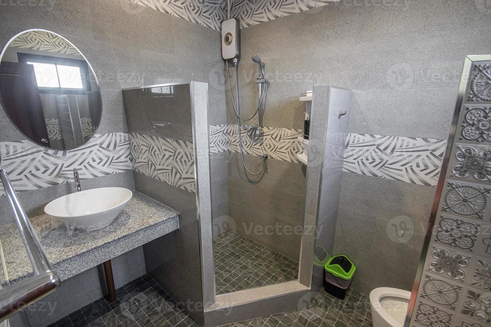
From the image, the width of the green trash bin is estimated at 20 centimeters.
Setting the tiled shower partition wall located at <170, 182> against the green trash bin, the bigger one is the tiled shower partition wall.
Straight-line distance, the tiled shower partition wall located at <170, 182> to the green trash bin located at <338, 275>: 135 centimeters.
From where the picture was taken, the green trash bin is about 197 centimeters away.
